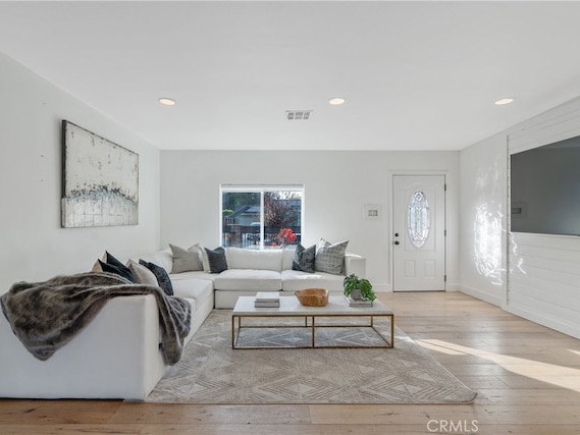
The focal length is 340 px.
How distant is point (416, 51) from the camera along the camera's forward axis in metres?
2.40

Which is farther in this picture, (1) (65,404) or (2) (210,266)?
(2) (210,266)

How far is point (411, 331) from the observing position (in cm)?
361

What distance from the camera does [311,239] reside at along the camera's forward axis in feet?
18.5

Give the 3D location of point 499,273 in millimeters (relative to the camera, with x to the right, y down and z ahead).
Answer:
(2815, 754, 4688)

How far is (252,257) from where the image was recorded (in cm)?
505

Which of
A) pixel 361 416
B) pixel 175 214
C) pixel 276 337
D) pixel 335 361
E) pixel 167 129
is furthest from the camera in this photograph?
pixel 175 214

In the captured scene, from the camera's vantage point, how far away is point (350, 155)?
571 cm

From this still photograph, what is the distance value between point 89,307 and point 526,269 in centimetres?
456

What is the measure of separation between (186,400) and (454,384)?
1842 millimetres

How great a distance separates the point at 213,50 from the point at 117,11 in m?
0.63

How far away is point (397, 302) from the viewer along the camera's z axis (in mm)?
4939

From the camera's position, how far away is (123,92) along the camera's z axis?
9.97ft

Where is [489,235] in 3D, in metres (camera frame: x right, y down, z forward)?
(2.81, 0.26, 4.91)

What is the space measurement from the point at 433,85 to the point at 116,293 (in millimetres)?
3011

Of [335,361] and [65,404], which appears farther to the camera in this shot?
[335,361]

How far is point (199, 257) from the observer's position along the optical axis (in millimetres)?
4867

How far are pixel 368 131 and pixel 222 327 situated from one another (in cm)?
305

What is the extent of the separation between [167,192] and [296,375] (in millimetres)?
3983

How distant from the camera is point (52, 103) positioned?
282cm

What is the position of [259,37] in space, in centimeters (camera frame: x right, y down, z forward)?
(-20, -115, 217)

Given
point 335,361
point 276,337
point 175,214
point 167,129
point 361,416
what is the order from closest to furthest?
point 361,416 < point 335,361 < point 276,337 < point 167,129 < point 175,214

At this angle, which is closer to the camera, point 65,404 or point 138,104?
point 65,404
